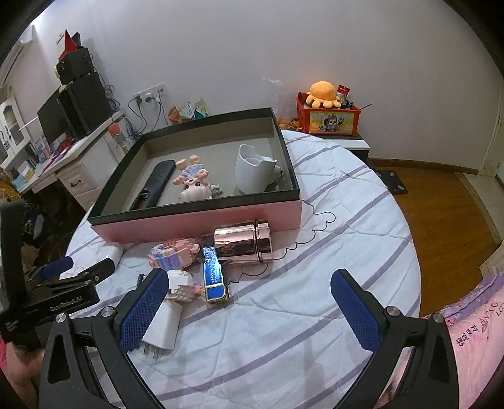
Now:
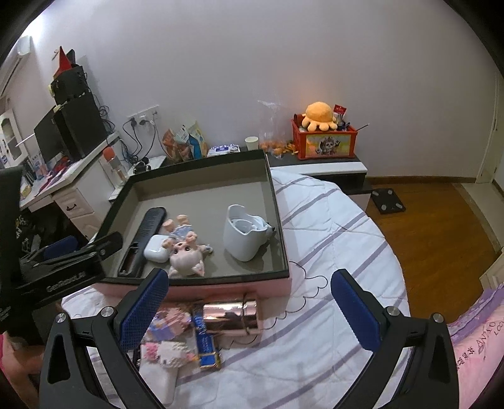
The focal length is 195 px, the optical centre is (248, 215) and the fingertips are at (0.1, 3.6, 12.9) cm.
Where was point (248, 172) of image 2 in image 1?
[256, 129]
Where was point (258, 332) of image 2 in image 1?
[270, 259]
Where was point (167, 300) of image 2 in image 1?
[176, 236]
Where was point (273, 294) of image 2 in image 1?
[283, 225]
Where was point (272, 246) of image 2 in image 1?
[281, 185]
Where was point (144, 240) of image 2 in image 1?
[154, 186]
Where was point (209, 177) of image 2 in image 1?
[218, 134]
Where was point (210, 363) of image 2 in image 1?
[219, 295]
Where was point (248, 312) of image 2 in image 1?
[260, 236]
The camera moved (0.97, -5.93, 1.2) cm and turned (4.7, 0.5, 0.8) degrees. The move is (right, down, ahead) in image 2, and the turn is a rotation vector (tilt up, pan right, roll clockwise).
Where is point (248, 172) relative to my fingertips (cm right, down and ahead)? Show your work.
Same point in image 1: (256, 129)
Lens distortion: too large to triangulate
Estimated depth ≈ 35.1 cm
Right of the camera ≈ 0.1 cm
Down from the camera ≈ -8.0 cm
From the fingertips = (right, down, depth) - fingertips = (0.1, -8.0, 35.1) - (0.1, 3.6, 12.9) = (0.0, -11.6, 22.2) cm
If I closed now, would that point be between the fingertips? no
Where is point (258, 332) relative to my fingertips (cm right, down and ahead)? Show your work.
Same point in image 1: (270, 259)
Lens distortion: too large to triangulate
Estimated depth ≈ 16.2 cm
Right of the camera ≈ 1.0 cm
Down from the camera ≈ 11.2 cm
From the fingertips = (right, down, depth) - fingertips = (1.0, 11.2, 16.2) - (0.1, 3.6, 12.9) = (0.9, 7.6, 3.3) cm
If I closed now, would that point be between the fingertips? no
